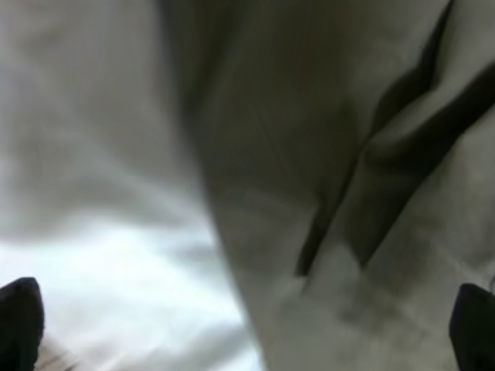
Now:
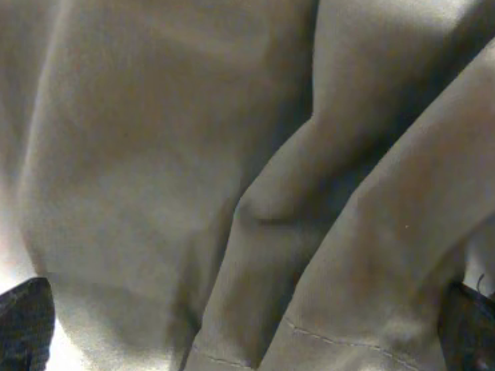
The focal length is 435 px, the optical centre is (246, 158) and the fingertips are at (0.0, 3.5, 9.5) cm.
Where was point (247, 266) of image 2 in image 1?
[367, 194]
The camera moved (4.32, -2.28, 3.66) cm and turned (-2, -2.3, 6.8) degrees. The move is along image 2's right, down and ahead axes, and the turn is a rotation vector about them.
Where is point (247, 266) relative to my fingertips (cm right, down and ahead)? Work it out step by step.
Match in image 1: (367, 194)
Lens distortion: small
Without the rotation = (367, 194) rotated by (2, 2.3, -6.8) degrees = (388, 163)
Shift in x = 388 - 247 = 141 px
Pixels from centre = 388 - 246 = 142 px
Depth = (focal length · move right - pixels from centre · move ahead) / shift = (435 · 4.32 - 142 · 3.66) / 141 = (1879.2 - 519.72) / 141 = 1359.48 / 141 = 9.6 cm
Right of the camera = (x - centre x) · depth / focal length = (247 - 246) · 9.6 / 435 = 0.0 cm
Down from the camera = (y - centre y) · depth / focal length = (266 - 158) · 9.6 / 435 = 2.4 cm
From the fingertips = (right, down, depth) - fingertips = (0.0, 2.4, 9.6) - (0.0, 3.5, 9.5) = (0.0, -1.1, 0.1) cm
Is that point where the fingertips would close? maybe
